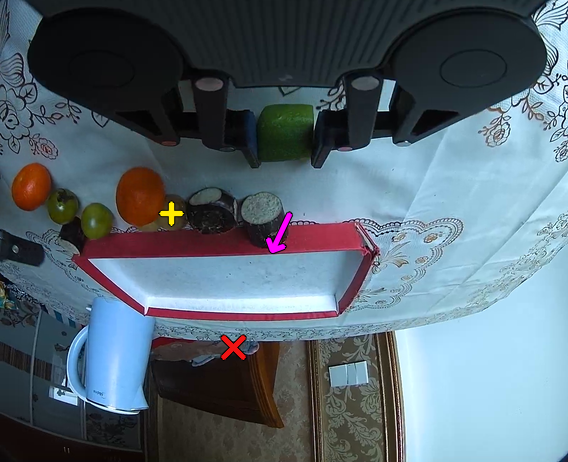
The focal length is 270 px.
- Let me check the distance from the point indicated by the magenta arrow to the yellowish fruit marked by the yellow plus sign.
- 8.8 cm
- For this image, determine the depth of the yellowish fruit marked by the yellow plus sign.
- 19.7 cm
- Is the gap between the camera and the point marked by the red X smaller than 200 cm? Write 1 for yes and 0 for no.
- 1
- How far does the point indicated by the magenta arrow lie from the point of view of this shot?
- 21.9 cm
